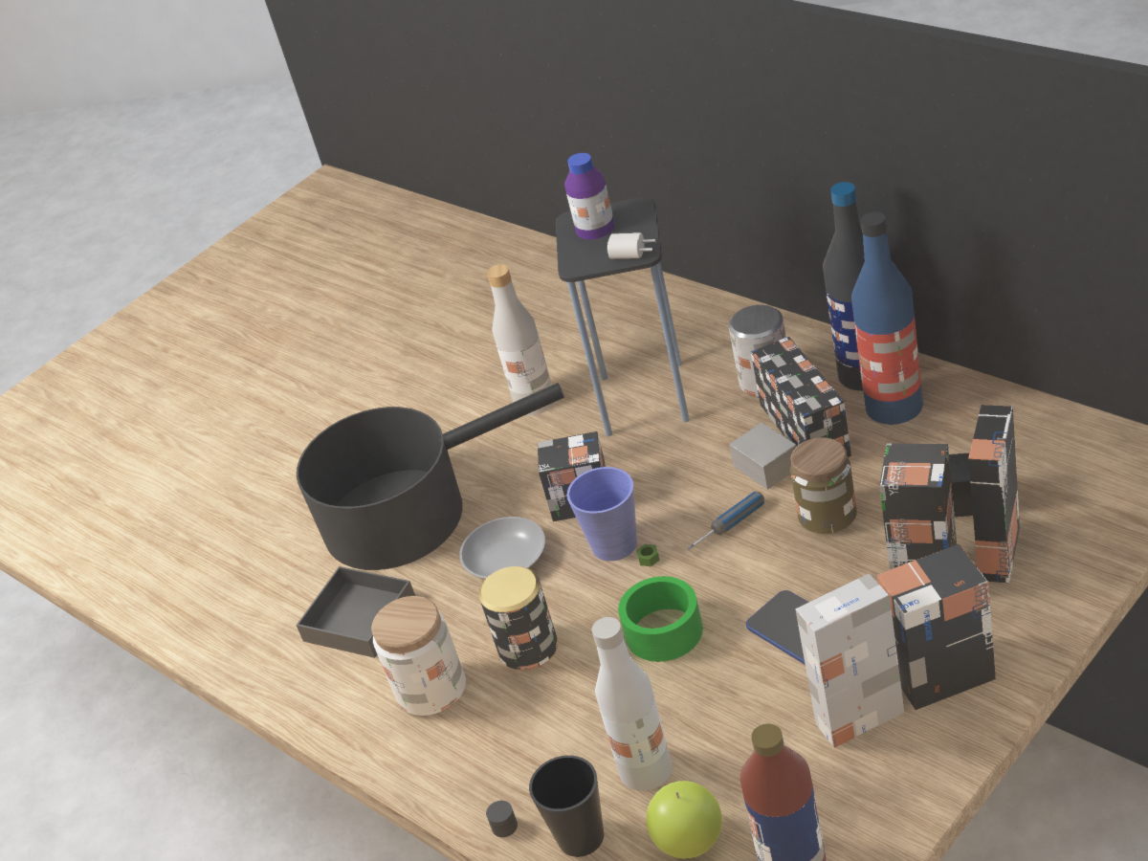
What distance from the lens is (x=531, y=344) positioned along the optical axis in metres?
2.379

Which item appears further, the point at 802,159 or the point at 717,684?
the point at 802,159

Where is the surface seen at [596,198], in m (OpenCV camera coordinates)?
(0.029, -0.298, 2.217)

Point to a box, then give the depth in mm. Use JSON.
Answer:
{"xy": [940, 626], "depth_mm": 1839}

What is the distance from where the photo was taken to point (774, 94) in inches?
89.02

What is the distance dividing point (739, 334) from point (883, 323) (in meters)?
0.220

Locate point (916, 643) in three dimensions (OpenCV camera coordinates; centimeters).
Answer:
(36.6, 22.7, 184.4)

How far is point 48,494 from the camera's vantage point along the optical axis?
8.336 ft

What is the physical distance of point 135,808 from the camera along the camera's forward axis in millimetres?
2957

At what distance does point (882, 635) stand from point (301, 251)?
1.444 metres

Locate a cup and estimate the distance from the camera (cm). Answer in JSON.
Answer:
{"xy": [565, 792], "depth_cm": 186.4}

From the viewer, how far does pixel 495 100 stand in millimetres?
2674

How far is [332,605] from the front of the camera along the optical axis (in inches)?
87.72

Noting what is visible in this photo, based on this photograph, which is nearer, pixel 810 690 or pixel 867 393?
pixel 810 690

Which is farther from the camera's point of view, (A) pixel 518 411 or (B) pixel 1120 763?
(B) pixel 1120 763

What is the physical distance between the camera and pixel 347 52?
112.70 inches

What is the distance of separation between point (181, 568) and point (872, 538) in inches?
36.66

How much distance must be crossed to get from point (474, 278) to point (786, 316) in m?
0.531

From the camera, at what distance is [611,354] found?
8.265 ft
